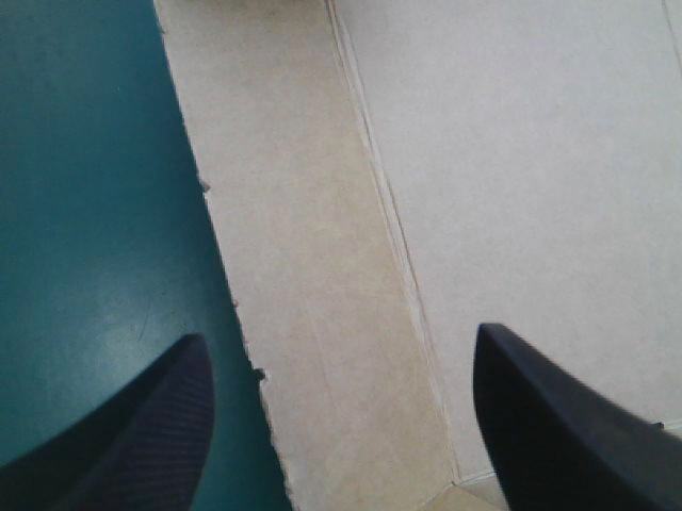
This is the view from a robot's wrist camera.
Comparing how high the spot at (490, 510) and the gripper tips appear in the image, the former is lower.
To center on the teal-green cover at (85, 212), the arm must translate left.
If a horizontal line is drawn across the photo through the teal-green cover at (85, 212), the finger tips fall below it.
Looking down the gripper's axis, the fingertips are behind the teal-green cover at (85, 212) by 18 centimetres.
